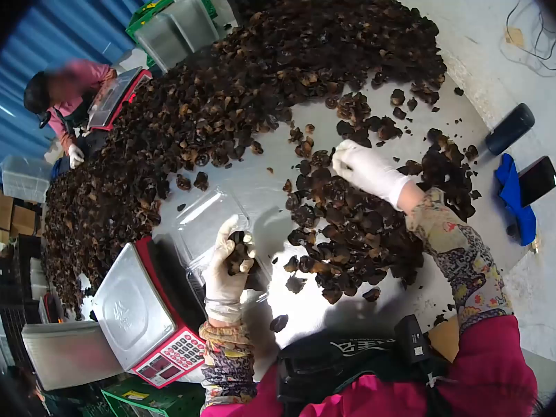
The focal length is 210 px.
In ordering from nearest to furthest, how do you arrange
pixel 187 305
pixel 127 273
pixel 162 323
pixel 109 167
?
pixel 162 323, pixel 127 273, pixel 187 305, pixel 109 167

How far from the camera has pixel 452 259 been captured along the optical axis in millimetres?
215

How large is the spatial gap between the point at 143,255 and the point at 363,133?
0.56 m

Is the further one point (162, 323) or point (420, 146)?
point (420, 146)

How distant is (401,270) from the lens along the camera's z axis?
0.33 m

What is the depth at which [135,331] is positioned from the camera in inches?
13.25

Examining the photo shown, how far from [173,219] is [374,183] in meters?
0.46

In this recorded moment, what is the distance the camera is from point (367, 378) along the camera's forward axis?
0.18m

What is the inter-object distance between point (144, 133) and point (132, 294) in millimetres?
452

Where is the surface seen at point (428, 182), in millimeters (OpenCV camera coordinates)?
(315, -57, 364)

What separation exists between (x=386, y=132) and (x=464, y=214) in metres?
0.25

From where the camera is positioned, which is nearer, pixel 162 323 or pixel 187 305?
pixel 162 323

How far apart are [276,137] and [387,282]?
397 millimetres

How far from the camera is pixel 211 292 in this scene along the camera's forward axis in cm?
30.8

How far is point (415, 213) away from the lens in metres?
0.25

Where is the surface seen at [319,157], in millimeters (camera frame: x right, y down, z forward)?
(86, -106, 427)

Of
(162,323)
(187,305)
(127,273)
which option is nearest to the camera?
(162,323)

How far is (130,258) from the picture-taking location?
377mm

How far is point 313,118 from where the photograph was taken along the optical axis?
0.47 meters

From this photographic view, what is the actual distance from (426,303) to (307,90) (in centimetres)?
55.1

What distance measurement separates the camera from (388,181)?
277 millimetres

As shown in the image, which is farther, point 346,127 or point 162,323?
point 346,127

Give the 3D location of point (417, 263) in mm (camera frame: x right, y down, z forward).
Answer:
(264, 104, 330)
